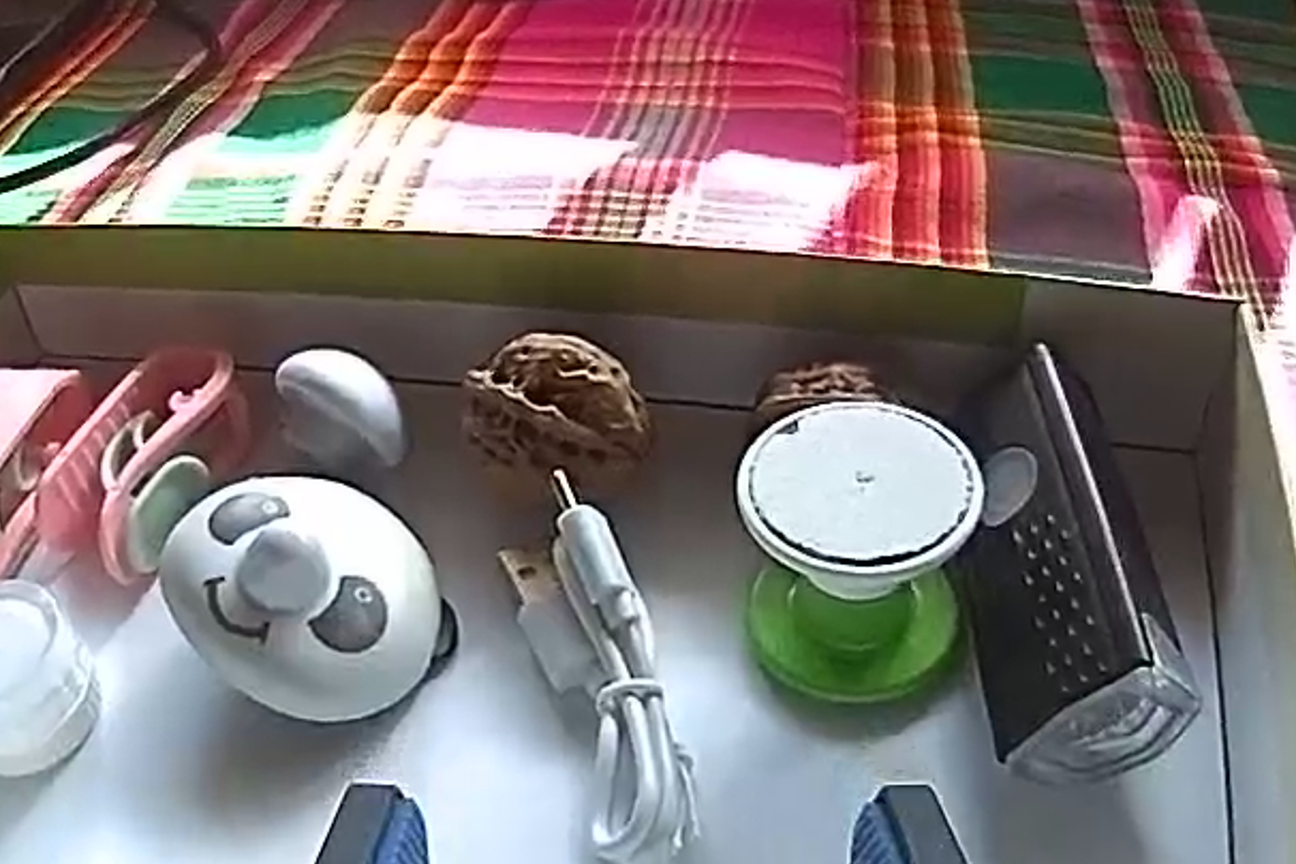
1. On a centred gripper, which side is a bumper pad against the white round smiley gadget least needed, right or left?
right
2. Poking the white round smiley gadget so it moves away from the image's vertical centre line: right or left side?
right
